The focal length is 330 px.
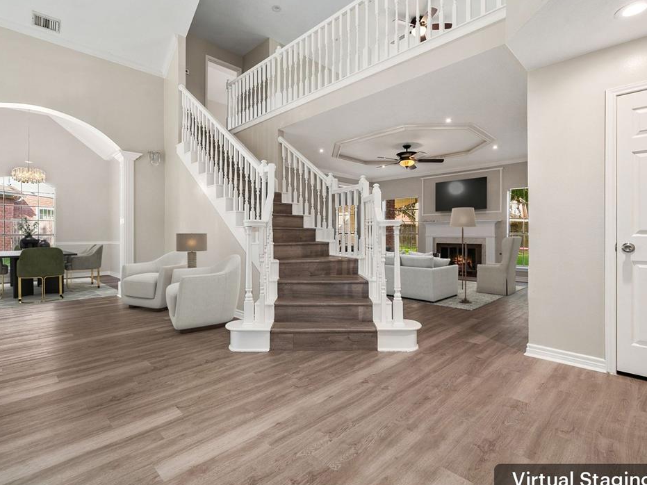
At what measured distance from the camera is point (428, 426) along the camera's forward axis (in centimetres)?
186

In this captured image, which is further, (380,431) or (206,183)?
(206,183)

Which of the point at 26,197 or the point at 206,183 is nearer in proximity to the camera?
the point at 206,183

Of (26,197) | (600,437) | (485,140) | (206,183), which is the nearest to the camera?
(600,437)

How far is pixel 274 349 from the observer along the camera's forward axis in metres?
3.06

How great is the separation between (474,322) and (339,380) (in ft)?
7.73

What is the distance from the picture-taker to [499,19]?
9.55 ft

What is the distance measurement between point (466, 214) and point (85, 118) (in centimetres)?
646

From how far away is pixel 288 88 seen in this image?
5056mm

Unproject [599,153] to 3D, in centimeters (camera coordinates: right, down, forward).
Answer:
(217, -70, 264)

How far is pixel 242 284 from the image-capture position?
4200 mm

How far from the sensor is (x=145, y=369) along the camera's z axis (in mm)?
2625

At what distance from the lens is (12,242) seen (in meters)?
7.51

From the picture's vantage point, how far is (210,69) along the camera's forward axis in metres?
7.88

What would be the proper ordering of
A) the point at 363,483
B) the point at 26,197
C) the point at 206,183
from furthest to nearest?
the point at 26,197
the point at 206,183
the point at 363,483

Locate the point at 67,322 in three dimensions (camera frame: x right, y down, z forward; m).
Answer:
(-3.11, 0.97, 4.01)

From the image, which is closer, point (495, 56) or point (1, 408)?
point (1, 408)

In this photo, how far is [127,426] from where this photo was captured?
1837mm

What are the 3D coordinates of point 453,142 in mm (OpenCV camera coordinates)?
(2444, -1882, 6280)

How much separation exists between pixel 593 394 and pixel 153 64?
739 cm

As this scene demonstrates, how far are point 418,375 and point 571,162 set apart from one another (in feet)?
7.03

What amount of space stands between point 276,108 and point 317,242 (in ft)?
7.47

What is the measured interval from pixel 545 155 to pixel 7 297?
7.93 m
